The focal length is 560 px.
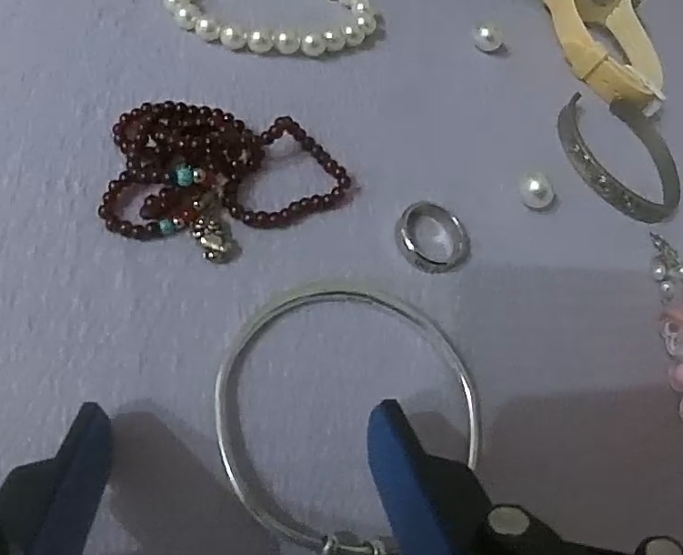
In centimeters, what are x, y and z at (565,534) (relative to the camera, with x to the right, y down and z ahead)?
(6.8, 7.3, 14.2)

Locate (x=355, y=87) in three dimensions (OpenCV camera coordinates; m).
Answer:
(0.006, -0.067, 0.190)

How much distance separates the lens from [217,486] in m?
0.12

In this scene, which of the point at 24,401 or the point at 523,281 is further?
the point at 523,281

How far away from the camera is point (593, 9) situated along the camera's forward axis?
26.0cm

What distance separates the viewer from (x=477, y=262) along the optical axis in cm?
17.2

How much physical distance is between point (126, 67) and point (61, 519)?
5.64 inches

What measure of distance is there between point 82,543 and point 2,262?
3.11 inches

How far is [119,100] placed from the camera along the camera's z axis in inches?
6.25

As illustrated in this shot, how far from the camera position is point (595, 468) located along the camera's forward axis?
0.15 m

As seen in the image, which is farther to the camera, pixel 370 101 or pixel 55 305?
pixel 370 101

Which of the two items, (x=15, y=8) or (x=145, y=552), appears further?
(x=15, y=8)

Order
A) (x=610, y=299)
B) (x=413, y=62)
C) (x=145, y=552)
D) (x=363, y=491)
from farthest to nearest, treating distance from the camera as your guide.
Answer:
1. (x=413, y=62)
2. (x=610, y=299)
3. (x=363, y=491)
4. (x=145, y=552)

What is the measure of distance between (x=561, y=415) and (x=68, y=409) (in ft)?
0.45

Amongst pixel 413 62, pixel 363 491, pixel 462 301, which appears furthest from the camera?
pixel 413 62

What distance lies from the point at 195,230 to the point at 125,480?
2.67 inches

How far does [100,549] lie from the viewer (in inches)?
4.18

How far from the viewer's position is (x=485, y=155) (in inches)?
7.68

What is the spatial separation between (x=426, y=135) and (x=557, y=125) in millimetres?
71

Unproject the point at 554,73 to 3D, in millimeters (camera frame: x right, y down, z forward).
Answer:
(103, -94, 237)

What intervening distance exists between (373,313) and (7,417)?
9.8 centimetres

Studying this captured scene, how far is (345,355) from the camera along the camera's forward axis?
0.14 meters

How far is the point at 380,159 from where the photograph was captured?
0.18m
